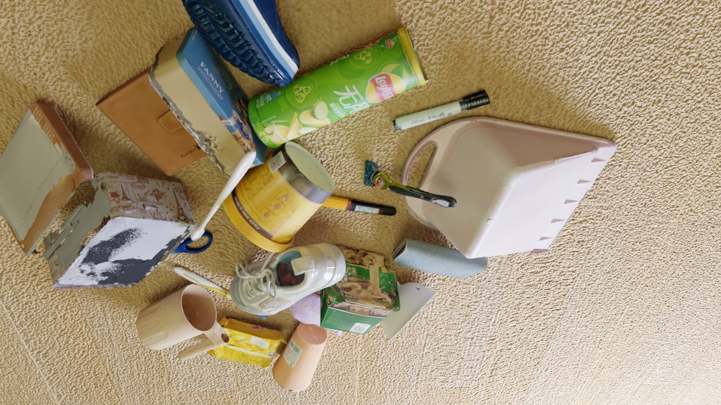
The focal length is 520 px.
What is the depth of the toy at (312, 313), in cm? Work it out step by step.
Edge pixels: (315, 293), (339, 335)
True span ~ 8.7 cm
Span in pixels = sqrt((339 - 315)**2 + (335 - 293)**2) = 48 px
Depth = focal length * true span / span in pixels = 520 * 8.7 / 48 = 94.2 cm
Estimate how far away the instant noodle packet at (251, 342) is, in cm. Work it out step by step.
Edge pixels: (219, 323), (286, 341)
True span ~ 12.7 cm
Span in pixels = sqrt((286 - 219)**2 + (341 - 323)**2) = 69 px
Depth = focal length * true span / span in pixels = 520 * 12.7 / 69 = 95.7 cm
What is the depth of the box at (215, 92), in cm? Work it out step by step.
Edge pixels: (166, 44), (257, 166)
True span ~ 18.5 cm
Span in pixels = sqrt((257 - 166)**2 + (166 - 44)**2) = 152 px
Depth = focal length * true span / span in pixels = 520 * 18.5 / 152 = 63.3 cm
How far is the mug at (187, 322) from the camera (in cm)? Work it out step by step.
Edge pixels: (138, 336), (215, 304)
True span ~ 14.1 cm
Span in pixels = sqrt((215 - 138)**2 + (336 - 304)**2) = 83 px
Depth = focal length * true span / span in pixels = 520 * 14.1 / 83 = 88.3 cm
